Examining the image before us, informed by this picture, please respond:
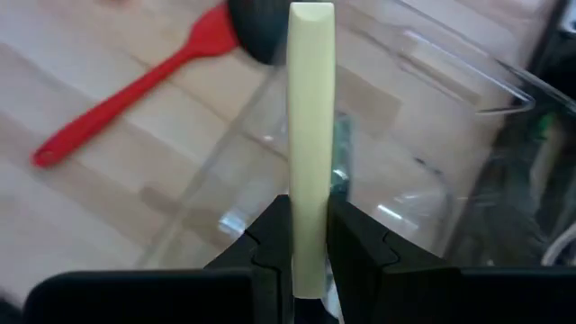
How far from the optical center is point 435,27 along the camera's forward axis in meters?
0.27

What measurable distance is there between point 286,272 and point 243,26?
227 mm

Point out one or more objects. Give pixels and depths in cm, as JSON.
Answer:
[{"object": "pale yellow flat utensil", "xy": [310, 108], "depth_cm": 9.0}]

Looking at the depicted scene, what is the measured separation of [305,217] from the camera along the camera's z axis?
9.9 cm

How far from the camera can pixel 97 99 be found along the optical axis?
241 millimetres

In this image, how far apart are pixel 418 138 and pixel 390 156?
0.102 ft

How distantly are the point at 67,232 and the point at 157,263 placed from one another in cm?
7.2

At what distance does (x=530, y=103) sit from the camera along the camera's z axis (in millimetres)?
263

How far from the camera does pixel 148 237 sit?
0.23 meters

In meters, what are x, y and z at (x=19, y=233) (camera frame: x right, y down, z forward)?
(-0.202, 0.054, 0.220)

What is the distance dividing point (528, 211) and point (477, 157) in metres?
0.06

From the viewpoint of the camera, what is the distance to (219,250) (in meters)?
0.23

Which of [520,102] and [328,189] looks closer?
[328,189]

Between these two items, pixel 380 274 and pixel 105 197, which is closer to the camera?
pixel 380 274

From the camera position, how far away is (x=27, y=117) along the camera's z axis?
23.5cm

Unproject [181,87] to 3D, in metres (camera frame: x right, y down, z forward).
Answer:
(-0.089, -0.063, 0.249)

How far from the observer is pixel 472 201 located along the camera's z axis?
0.24 meters

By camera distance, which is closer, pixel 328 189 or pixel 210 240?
pixel 328 189
